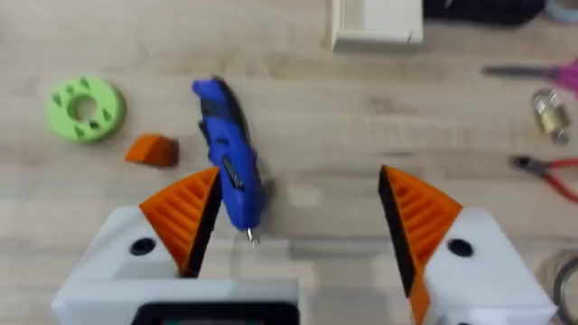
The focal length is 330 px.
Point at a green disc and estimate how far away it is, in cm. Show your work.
Pixel: (85, 88)
Edges: (86, 77), (86, 142)
Size in pixels = 142 - 77 = 65 px
True size ≈ 8.5 cm
Distance from the camera = focal length · true size / size in pixels = 330 · 8.5 / 65 = 43.2 cm
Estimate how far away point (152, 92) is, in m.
0.446
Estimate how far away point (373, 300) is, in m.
0.430
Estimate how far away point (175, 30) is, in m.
0.461
